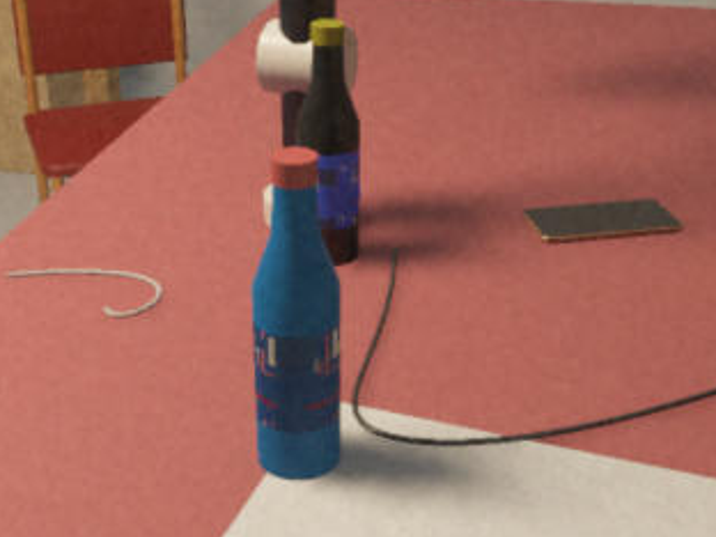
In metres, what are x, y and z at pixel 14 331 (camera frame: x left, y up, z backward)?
(0.296, -0.054, -0.968)

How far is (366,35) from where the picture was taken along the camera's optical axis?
1.837 m

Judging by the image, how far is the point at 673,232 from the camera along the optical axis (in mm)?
1153

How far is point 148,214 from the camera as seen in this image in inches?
46.81

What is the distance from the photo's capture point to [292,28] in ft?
3.482

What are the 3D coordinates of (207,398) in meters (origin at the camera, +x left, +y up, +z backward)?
(0.117, -0.101, -0.878)

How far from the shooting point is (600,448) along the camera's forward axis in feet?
2.700

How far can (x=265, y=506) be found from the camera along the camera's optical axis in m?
0.762

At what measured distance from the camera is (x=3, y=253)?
1103mm

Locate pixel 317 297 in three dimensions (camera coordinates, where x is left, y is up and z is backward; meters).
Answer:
(0.026, -0.018, -0.727)

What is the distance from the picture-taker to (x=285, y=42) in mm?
1071

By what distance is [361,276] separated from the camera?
3.493 feet
